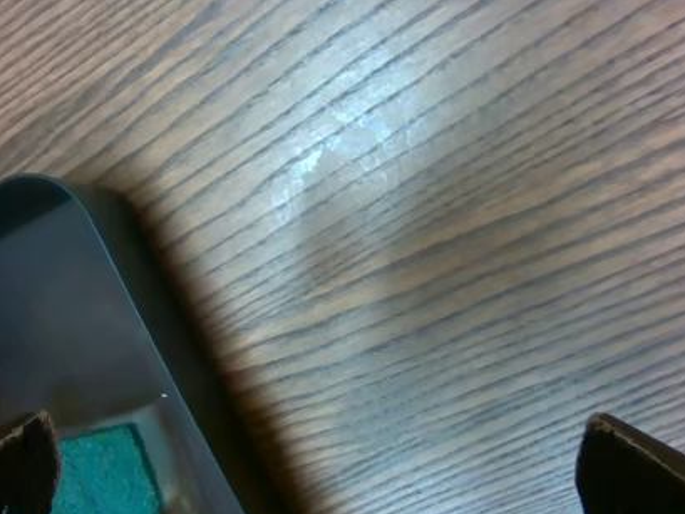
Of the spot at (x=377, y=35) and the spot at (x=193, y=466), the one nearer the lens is the spot at (x=377, y=35).
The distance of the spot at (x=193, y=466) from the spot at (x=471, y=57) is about 20 cm.
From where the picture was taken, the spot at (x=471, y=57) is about 19 cm away.
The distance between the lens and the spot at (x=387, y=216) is 21 cm.
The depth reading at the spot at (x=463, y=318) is 21 cm.
